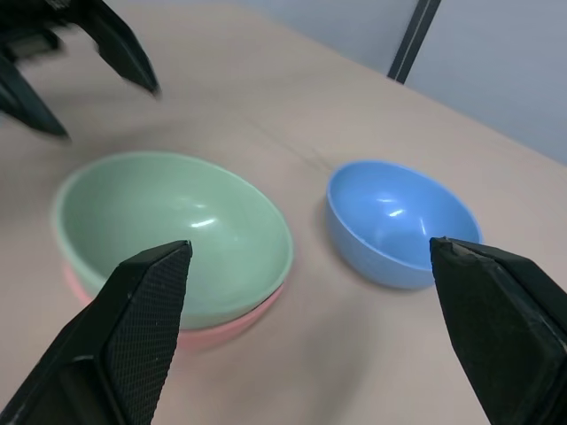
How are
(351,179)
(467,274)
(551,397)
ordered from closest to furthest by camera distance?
(551,397), (467,274), (351,179)

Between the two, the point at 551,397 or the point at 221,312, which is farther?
the point at 221,312

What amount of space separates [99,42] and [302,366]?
0.243 meters

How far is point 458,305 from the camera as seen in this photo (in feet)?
0.268

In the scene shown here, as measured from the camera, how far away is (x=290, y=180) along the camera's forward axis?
1.205ft

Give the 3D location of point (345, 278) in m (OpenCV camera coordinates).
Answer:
(0.054, 0.054, 0.285)

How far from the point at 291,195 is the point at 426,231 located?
0.131 metres

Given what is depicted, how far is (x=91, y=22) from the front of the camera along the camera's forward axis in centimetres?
21.0

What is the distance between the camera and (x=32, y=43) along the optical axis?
0.611 feet

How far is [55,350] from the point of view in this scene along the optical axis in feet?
0.191

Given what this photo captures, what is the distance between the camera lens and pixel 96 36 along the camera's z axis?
216 mm

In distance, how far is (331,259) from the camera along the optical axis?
0.297m

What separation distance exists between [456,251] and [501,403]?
0.034 m

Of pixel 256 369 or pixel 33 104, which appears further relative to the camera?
pixel 256 369

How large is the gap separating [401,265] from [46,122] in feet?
0.735

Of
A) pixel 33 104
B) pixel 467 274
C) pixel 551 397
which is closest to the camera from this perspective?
pixel 551 397

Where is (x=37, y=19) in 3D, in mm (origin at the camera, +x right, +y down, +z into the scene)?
(-134, -107, 191)

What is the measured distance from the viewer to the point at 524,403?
0.061 metres

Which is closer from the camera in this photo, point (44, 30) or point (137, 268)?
point (137, 268)

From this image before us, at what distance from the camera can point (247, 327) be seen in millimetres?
228

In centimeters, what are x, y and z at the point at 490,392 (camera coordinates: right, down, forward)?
(4.3, 3.7, 7.1)

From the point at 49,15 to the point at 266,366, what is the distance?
242mm
